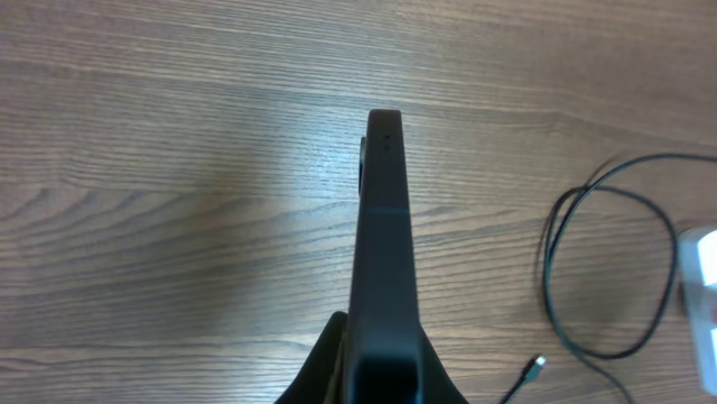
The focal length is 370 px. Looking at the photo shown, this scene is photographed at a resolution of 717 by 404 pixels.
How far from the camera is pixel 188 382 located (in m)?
0.30

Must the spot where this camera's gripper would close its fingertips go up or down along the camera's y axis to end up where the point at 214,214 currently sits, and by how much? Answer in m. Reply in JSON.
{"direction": "up", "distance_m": 0.024}

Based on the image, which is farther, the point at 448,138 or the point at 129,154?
the point at 448,138

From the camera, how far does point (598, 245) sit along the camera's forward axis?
398 mm

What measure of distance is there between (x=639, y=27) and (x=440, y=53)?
0.24m

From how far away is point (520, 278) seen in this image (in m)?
0.38

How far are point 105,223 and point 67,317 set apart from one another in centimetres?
7.7

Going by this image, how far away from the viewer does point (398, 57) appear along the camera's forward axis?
33.0 centimetres

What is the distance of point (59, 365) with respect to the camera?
28.1 centimetres

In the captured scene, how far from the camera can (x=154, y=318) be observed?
0.29m

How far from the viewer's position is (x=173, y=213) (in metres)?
0.29

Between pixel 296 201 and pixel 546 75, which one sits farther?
pixel 546 75

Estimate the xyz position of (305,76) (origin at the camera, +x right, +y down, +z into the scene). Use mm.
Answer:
(-46, -108, 312)

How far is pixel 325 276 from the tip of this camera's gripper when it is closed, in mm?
236

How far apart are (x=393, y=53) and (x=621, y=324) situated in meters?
0.39

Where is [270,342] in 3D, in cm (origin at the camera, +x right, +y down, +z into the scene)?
(-7.8, 12.3, 31.9)

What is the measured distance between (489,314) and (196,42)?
1.201 ft

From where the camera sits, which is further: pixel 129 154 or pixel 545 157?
pixel 545 157

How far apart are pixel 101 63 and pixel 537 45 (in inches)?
15.31

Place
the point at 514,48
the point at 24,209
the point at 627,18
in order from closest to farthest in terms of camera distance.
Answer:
the point at 24,209
the point at 514,48
the point at 627,18

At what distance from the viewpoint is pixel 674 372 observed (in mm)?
438

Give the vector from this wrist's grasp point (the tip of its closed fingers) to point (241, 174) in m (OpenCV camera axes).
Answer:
(-0.098, -0.057, 0.209)

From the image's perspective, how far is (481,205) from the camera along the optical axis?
35.9cm

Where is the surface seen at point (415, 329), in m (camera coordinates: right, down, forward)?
(0.009, 0.021, 0.061)

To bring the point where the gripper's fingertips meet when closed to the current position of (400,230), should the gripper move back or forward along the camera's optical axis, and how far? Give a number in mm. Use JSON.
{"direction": "back", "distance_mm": 18}

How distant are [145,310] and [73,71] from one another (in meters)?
0.19

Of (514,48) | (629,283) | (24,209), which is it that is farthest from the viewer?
(629,283)
